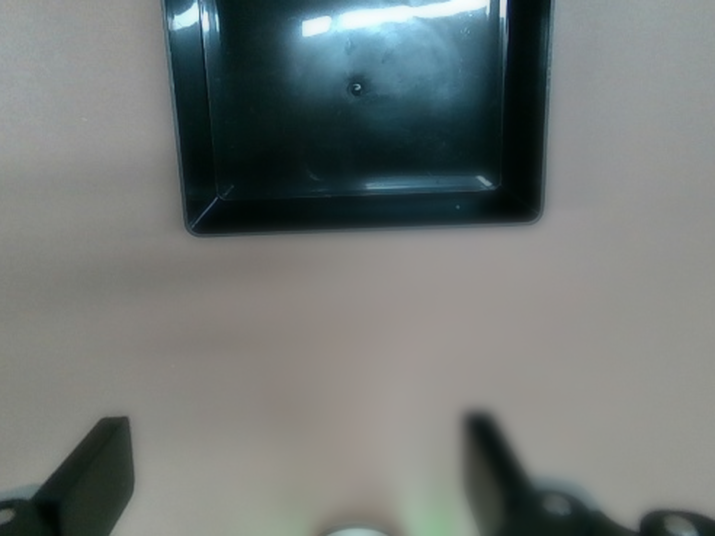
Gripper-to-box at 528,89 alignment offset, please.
Move 0.193 m right and 0.139 m up.

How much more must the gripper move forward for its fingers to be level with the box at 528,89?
Something like 0.370 m.

